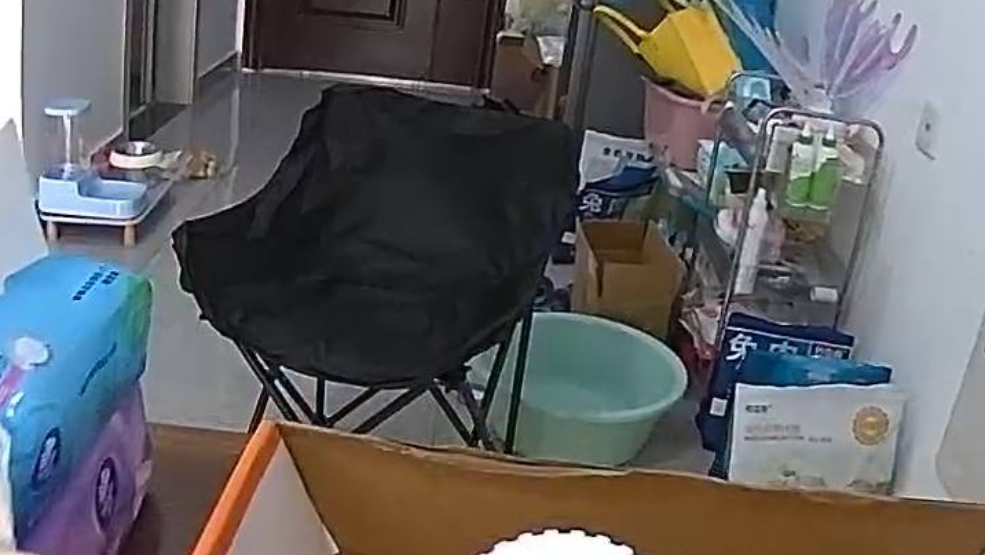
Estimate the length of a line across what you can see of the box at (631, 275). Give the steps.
True size ~ 23.4 cm
Endpoints: (575, 263), (680, 286)
Apparent size = sqrt((680 - 575)**2 + (286 - 263)**2) = 107 px
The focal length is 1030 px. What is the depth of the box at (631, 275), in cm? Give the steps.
Depth = focal length * true size / apparent size = 1030 * 23.4 / 107 = 225.3 cm
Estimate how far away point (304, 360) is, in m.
1.38
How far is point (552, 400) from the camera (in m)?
1.91
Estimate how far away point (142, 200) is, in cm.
248.9
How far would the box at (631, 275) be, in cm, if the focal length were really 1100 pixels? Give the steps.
Depth = focal length * true size / apparent size = 1100 * 23.4 / 107 = 240.6 cm
